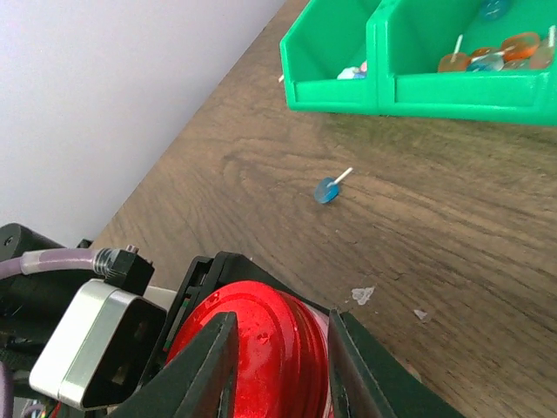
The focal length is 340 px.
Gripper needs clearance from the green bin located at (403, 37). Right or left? Left
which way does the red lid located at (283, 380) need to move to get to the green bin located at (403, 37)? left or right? Right
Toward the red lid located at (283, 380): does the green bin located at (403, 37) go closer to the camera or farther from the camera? Closer
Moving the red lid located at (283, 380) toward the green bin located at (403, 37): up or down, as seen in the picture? Up
